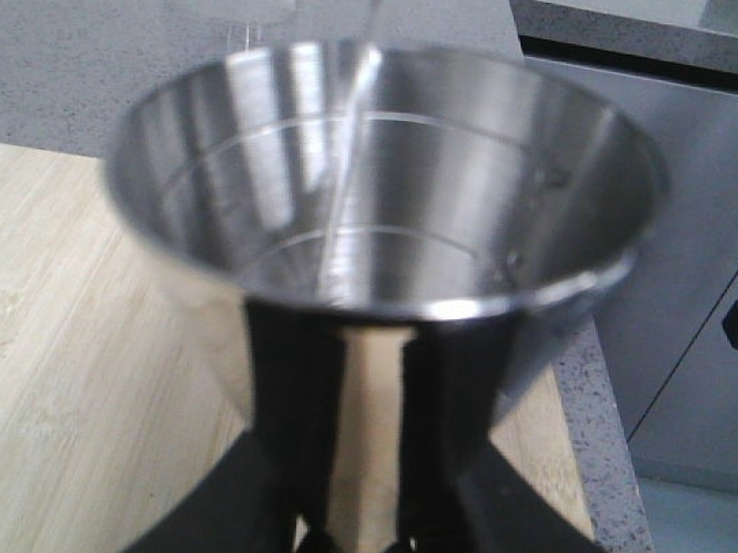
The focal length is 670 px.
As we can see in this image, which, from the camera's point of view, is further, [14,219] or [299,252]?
[14,219]

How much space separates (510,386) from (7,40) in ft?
1.622

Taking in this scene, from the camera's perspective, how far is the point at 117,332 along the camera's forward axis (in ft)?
0.804

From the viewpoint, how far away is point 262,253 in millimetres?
80

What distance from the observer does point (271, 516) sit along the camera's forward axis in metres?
0.074

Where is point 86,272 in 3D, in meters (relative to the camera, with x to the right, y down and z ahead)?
(-0.112, -0.002, 0.265)

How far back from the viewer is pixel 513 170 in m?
0.075

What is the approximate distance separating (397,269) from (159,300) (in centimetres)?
19.1

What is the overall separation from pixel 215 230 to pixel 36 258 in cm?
22.6

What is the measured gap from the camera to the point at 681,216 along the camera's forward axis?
33.93 inches

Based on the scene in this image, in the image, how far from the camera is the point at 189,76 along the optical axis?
0.219 ft

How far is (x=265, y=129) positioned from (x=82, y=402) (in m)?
0.178

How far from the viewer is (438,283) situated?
0.293 ft

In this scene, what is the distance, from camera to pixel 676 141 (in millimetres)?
791

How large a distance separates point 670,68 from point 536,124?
77.4cm

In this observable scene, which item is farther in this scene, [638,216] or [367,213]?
[367,213]

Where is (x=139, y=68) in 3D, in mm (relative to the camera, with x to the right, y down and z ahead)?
(-154, -139, 443)

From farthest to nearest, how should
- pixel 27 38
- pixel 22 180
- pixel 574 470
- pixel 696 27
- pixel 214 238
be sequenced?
pixel 696 27, pixel 27 38, pixel 22 180, pixel 574 470, pixel 214 238

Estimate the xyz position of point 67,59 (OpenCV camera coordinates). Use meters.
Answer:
(-0.198, -0.143, 0.435)

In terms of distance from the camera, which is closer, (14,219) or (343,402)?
(343,402)

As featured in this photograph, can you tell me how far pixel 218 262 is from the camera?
7.3cm

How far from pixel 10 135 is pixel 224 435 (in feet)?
0.788

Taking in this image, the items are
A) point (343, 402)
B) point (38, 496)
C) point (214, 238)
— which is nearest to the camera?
point (343, 402)
